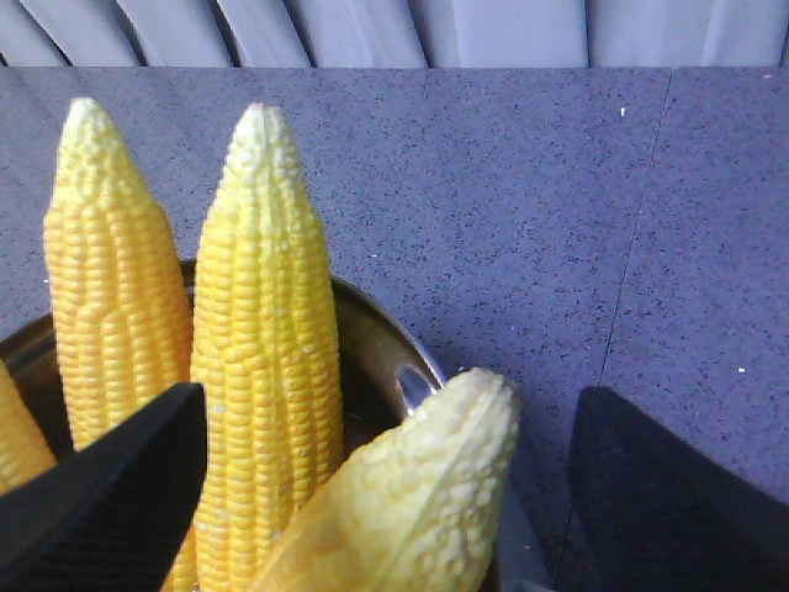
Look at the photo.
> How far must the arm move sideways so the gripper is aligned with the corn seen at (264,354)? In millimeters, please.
Best guess: 36 millimeters to the left.
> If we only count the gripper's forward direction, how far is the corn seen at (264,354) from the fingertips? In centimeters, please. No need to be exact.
Looks like 6 centimeters.
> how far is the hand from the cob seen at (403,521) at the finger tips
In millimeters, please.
17 millimeters.
